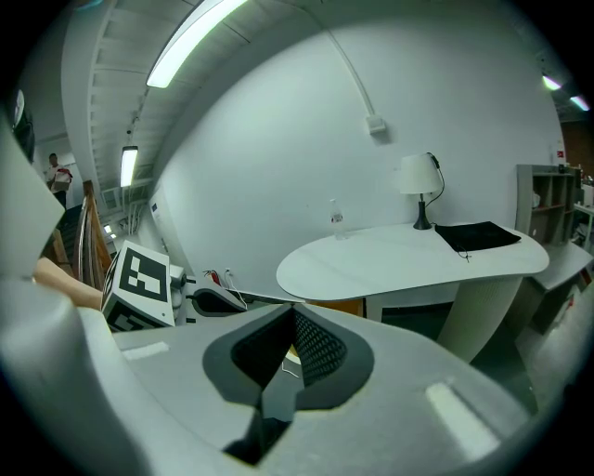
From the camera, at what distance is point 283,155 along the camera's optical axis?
87.8cm

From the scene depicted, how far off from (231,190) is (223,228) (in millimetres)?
446

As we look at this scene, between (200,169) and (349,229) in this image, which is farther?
(200,169)

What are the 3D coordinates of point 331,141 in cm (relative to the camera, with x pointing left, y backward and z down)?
(-21.6, -72.7, -55.6)

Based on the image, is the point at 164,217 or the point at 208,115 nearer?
the point at 208,115

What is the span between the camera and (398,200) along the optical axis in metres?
0.679

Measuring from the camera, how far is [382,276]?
389 mm

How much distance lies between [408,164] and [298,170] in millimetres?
632

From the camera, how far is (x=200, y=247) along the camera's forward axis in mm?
1793

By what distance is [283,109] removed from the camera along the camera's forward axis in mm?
757

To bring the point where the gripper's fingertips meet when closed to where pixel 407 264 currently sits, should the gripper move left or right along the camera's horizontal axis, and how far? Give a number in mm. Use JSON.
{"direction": "right", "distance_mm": 385}

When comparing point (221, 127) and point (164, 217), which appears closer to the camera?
point (221, 127)

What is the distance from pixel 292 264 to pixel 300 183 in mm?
541

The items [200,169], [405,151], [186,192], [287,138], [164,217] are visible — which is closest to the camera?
[405,151]

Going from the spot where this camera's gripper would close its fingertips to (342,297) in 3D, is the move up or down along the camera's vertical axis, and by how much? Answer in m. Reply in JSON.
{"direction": "down", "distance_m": 0.123}

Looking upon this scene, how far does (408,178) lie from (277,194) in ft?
2.670

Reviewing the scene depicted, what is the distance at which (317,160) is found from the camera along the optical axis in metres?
0.801

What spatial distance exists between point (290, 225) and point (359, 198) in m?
0.516

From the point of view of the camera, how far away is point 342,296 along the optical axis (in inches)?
14.65

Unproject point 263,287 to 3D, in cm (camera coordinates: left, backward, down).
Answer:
(34.5, -142.9, 55.6)

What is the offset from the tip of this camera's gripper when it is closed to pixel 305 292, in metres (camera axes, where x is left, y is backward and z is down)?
(-0.041, -0.331, 0.131)

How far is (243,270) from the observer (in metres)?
1.476

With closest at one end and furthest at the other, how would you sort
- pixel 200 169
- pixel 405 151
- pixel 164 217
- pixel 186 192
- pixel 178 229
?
1. pixel 405 151
2. pixel 200 169
3. pixel 186 192
4. pixel 178 229
5. pixel 164 217

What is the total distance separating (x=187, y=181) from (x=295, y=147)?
1.534 meters

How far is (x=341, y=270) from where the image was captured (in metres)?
0.500

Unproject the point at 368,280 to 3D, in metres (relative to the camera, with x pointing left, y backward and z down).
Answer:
(-0.229, -0.397, 0.139)

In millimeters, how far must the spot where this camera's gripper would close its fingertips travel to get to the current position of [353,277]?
396
